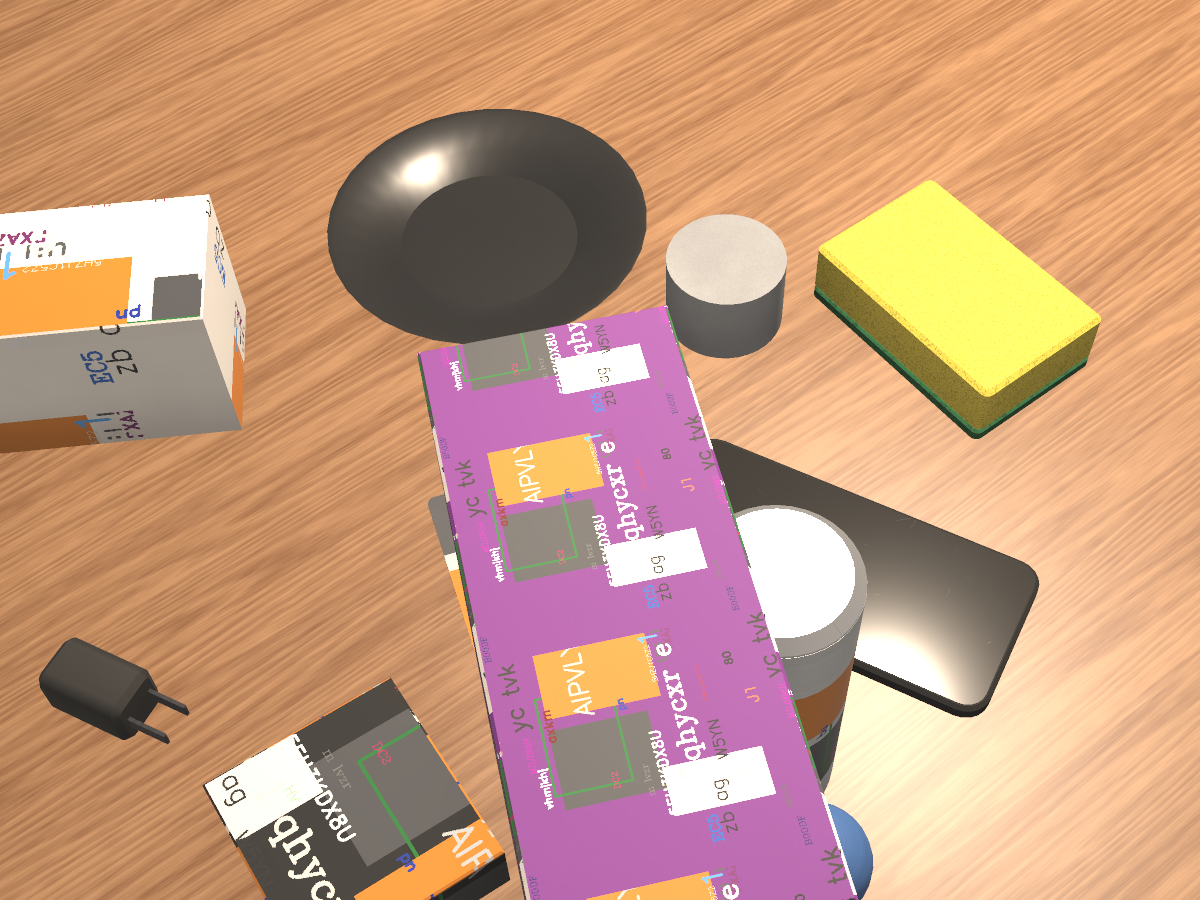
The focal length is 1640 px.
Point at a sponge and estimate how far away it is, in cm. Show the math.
Location: (955, 308)
Edges: (862, 220), (1049, 389)
Apparent span = sqrt((1049 - 862)^2 + (389 - 220)^2) = 252 px
Physical span: about 10.7 cm
Depth = focal length * physical span / apparent span = 1640 * 10.7 / 252 = 69.6 cm
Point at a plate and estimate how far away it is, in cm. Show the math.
Location: (486, 225)
Edges: (329, 253), (642, 193)
Apparent span = sqrt((642 - 329)^2 + (253 - 193)^2) = 319 px
Physical span: about 14.3 cm
Depth = focal length * physical span / apparent span = 1640 * 14.3 / 319 = 73.5 cm
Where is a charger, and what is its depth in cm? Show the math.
Location: (103, 690)
Edges: (98, 728), (129, 662)
Apparent span = sqrt((129 - 98)^2 + (728 - 662)^2) = 73 px
Physical span: about 2.7 cm
Depth = focal length * physical span / apparent span = 1640 * 2.7 / 73 = 60.7 cm
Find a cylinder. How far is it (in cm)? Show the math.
Location: (725, 285)
Edges: (726, 214), (726, 357)
Apparent span = 357 - 214 = 143 px
Physical span: about 6.2 cm
Depth = focal length * physical span / apparent span = 1640 * 6.2 / 143 = 71.1 cm
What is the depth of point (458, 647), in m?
0.631
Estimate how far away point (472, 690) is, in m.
0.620
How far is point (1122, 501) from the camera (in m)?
0.660
